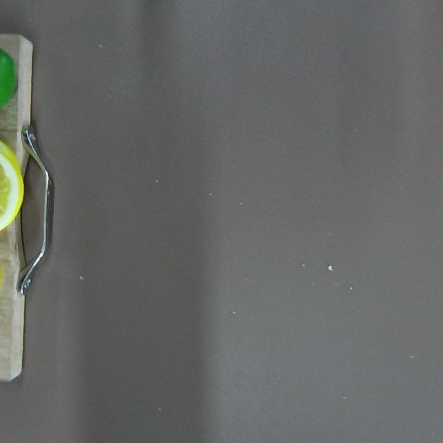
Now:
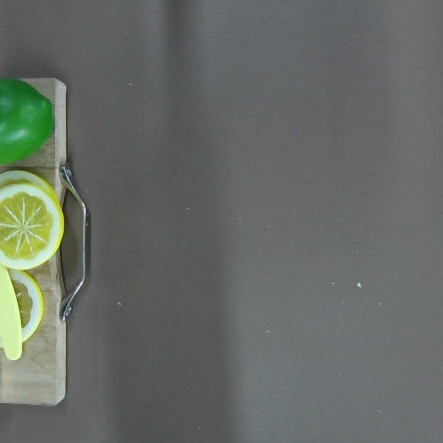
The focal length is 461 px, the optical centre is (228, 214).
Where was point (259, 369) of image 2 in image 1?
[225, 351]
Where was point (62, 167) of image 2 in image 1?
[25, 130]
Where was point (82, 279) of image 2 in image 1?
[42, 251]
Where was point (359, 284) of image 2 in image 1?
[330, 268]
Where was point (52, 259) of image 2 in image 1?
[10, 228]
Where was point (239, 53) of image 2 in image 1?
[219, 19]
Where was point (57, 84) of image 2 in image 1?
[22, 41]
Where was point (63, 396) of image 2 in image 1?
[19, 372]
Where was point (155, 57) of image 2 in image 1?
[129, 18]
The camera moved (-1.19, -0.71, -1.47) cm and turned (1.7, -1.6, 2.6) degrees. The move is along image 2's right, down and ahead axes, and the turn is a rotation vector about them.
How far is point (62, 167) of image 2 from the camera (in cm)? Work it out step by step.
Match in image 1: (25, 130)
Lens distortion: small
Without the rotation = (25, 130) rotated by (-1.7, 1.6, -2.6) degrees = (38, 154)
Shift in x = 38 - 62 = -24 px
Pixels from centre = 38 - 228 = -190 px
Depth = (focal length × move right - pixels from centre × move ahead) / shift = (461 × (-1.19) - (-190) × (-1.47)) / (-24) = (-548.59 - 279.3) / (-24) = -827.89 / (-24) = 34.5 cm
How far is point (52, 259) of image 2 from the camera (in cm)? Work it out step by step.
Match in image 1: (10, 228)
Lens distortion: small
Without the rotation = (10, 228) rotated by (-1.7, 1.6, -2.6) degrees = (26, 251)
Shift in x = 26 - 52 = -26 px
Pixels from centre = 26 - 228 = -202 px
Depth = (focal length × move right - pixels from centre × move ahead) / shift = (461 × (-1.19) - (-202) × (-1.47)) / (-26) = (-548.59 - 296.94) / (-26) = -845.53 / (-26) = 32.5 cm
